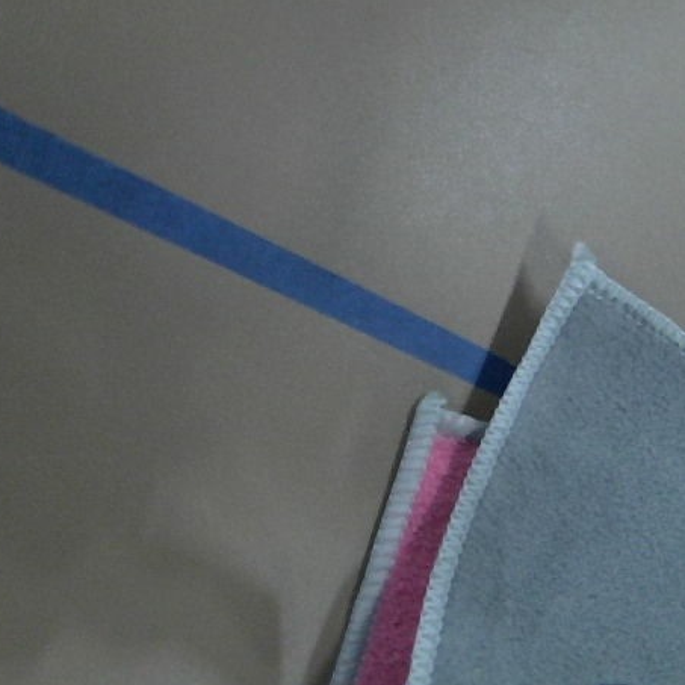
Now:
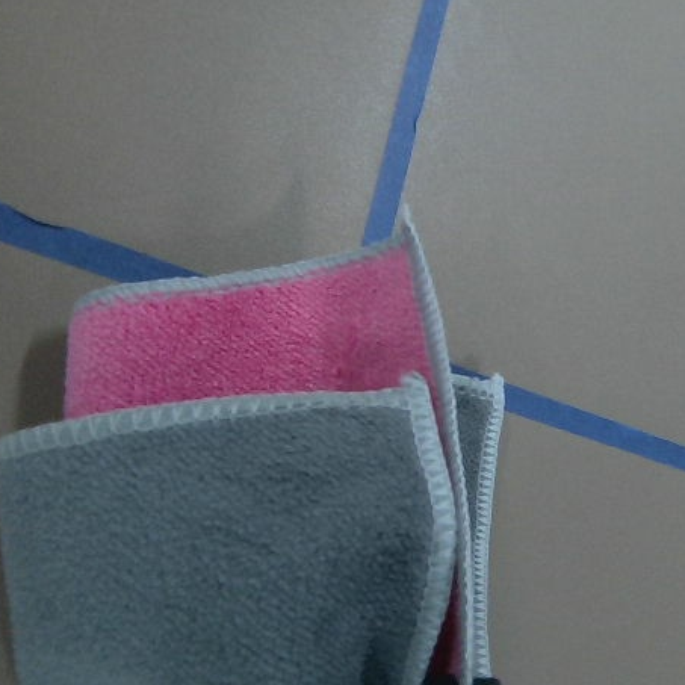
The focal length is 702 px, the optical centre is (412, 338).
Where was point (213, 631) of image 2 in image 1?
out of view
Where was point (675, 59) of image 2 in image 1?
out of view
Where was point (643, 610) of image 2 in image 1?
out of view
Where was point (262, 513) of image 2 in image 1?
out of view
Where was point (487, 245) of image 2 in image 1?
out of view
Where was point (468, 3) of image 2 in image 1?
out of view
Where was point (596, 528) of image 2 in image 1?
out of view
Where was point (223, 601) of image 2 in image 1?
out of view
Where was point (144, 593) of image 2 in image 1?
out of view
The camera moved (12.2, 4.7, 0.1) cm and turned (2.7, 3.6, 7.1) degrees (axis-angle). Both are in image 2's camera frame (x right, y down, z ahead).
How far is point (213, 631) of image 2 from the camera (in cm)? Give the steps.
In image 1: out of view, so can't triangulate
Estimated depth ≈ 16.9 cm
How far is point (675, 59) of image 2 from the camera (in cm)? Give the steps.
In image 1: out of view, so can't triangulate
Estimated depth ≈ 31.4 cm
